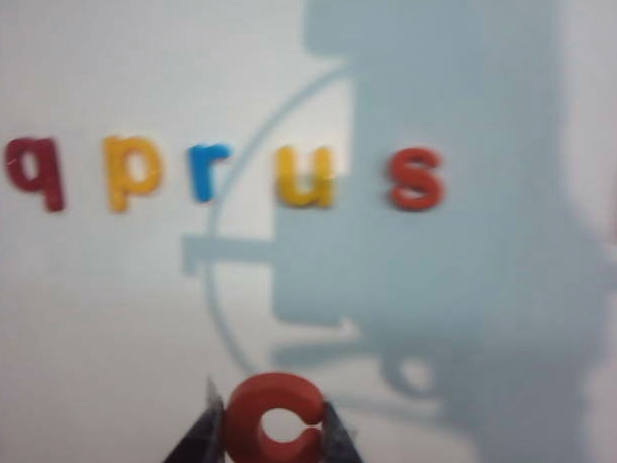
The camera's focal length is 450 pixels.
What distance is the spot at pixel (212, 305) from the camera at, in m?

~0.203 m

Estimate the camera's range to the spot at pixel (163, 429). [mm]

~225 mm

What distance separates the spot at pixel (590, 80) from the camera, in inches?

~6.2 in

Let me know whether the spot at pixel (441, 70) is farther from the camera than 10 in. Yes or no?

no

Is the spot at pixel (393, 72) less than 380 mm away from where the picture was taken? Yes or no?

yes

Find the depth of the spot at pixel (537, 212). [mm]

~170 mm

